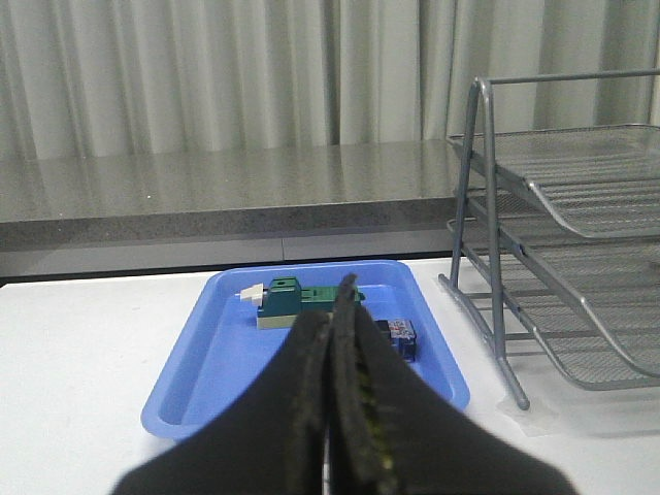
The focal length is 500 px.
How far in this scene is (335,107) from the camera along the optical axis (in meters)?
1.303

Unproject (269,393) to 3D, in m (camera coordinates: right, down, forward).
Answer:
(-0.010, 0.027, 0.082)

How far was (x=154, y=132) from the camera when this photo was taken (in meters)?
1.280

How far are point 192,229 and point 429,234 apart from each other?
35.7 cm

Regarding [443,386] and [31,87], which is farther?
[31,87]

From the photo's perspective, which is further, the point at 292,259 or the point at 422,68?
the point at 422,68

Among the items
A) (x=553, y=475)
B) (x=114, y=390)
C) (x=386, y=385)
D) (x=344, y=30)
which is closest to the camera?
(x=553, y=475)

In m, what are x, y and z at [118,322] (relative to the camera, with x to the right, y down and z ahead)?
(-0.263, 0.121, 0.629)

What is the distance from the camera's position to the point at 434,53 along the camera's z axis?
1244 mm

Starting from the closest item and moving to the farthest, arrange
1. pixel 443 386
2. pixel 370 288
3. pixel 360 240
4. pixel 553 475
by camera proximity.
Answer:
pixel 553 475 < pixel 443 386 < pixel 370 288 < pixel 360 240

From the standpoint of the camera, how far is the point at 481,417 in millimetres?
429

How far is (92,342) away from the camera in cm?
58.3

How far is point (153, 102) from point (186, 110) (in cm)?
8.2

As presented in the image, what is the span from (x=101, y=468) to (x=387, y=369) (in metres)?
0.397

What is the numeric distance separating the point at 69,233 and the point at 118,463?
17.64 inches

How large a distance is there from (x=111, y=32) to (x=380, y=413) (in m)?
1.382

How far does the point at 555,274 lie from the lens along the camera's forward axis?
1.213ft

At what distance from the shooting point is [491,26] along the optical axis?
125.8 cm

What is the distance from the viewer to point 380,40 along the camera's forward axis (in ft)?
4.021

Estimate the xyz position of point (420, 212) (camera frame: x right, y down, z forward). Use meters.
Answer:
(0.133, -0.018, 0.755)

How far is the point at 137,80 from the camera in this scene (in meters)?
1.261

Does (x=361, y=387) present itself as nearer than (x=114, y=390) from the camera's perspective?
Yes

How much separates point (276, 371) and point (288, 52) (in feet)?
4.123
